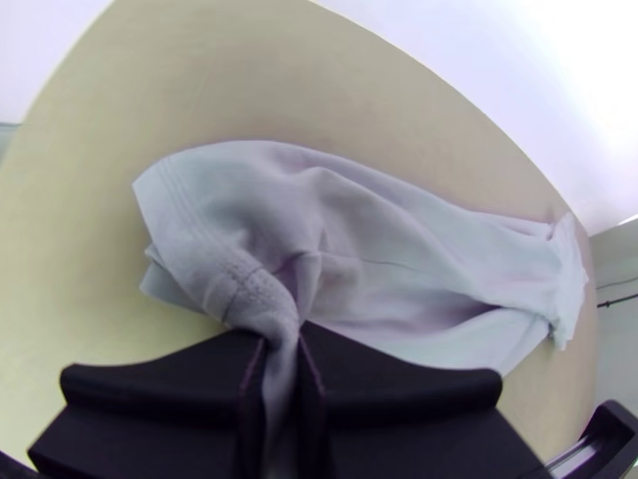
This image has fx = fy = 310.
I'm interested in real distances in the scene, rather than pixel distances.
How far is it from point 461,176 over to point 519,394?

26.1 centimetres

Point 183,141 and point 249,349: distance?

12.2 centimetres

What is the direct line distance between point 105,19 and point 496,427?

27.4 centimetres

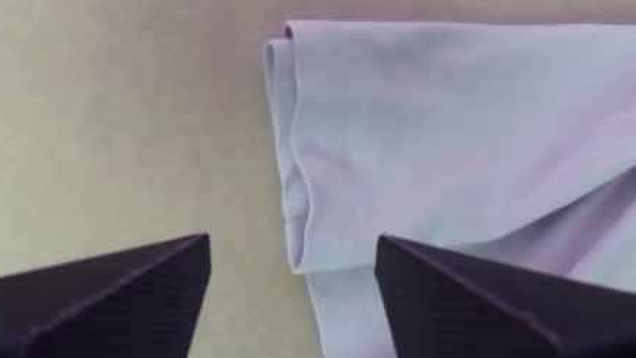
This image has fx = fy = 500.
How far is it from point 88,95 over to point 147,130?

2.4 centimetres

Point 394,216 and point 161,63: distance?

9.8 centimetres

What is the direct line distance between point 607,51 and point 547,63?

4.1 centimetres

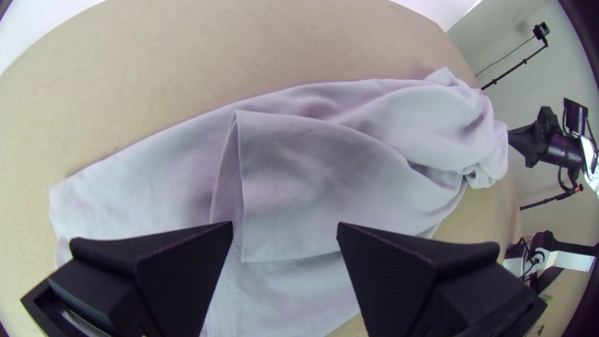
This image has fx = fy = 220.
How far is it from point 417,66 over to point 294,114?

26.2 centimetres

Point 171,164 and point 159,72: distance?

8.4 centimetres

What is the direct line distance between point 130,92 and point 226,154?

10.2 centimetres

